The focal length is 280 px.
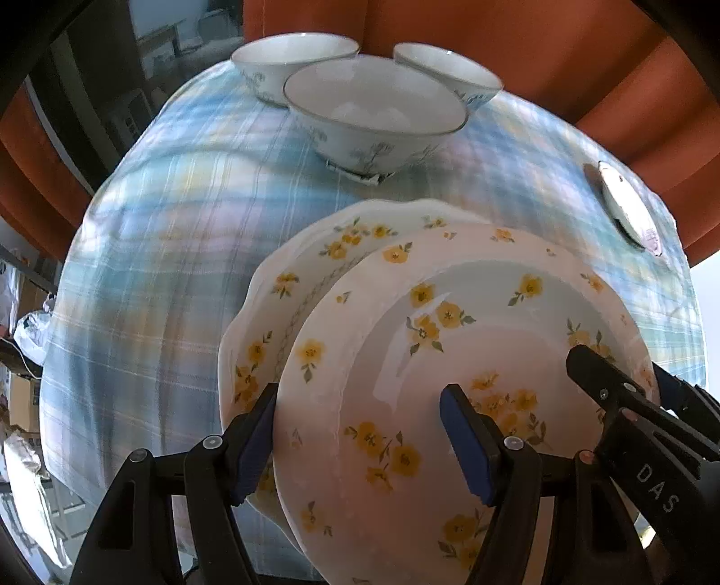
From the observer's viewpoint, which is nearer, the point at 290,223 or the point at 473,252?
the point at 473,252

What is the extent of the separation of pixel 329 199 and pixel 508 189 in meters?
0.173

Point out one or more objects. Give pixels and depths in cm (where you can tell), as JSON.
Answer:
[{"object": "scalloped yellow-flowered plate", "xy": [288, 288], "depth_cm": 13.2}, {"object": "plaid tablecloth", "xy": [180, 251], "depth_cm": 15.6}, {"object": "red motif", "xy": [626, 203]}]

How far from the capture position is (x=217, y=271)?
6.11 inches

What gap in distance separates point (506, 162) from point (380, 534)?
328 mm

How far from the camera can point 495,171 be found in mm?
227

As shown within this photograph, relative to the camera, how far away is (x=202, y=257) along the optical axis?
0.514 ft

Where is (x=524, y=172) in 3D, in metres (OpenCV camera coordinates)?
(0.177, -0.156, 0.238)

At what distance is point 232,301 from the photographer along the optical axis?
0.495 feet

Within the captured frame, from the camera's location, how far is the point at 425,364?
122 millimetres

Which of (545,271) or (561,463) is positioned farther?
(545,271)

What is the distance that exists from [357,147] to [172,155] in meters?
0.181

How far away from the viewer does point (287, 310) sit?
0.133 meters

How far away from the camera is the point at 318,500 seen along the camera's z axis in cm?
8.3

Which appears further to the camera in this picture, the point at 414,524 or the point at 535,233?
the point at 535,233

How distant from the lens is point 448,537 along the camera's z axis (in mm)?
91

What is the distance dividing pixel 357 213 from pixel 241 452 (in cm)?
12.4

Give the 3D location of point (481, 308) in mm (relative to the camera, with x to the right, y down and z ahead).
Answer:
(58, -3, 127)
